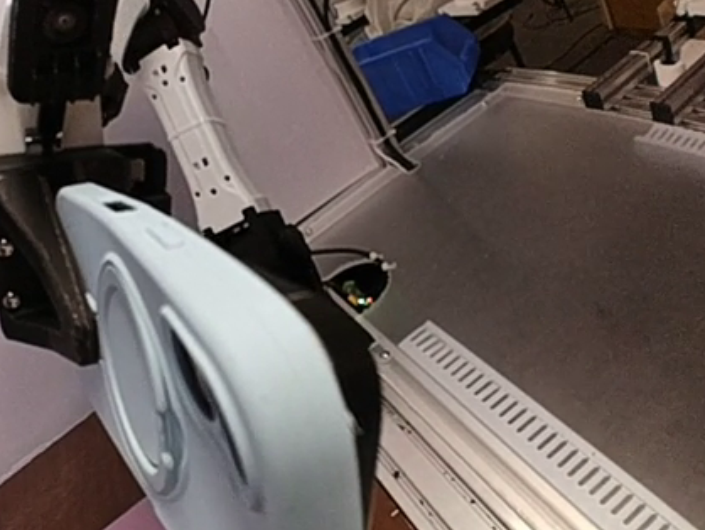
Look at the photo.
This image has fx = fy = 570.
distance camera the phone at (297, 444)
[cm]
The camera is separated from the phone at (297, 444) by 6.3 centimetres.

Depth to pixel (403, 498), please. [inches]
The distance between the lens and pixel (403, 498) is 15.7 inches.

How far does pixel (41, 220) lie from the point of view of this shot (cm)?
Relative to the camera, pixel (41, 220) sits at a depth of 16.3 centimetres.

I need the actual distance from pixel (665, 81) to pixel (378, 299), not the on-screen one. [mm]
In the real scene, pixel (665, 81) and pixel (378, 299) are separated by 484 millimetres, point to point.

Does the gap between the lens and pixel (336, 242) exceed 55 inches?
No

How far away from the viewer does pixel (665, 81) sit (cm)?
The distance between the lens and pixel (665, 81) is 65.6 centimetres.

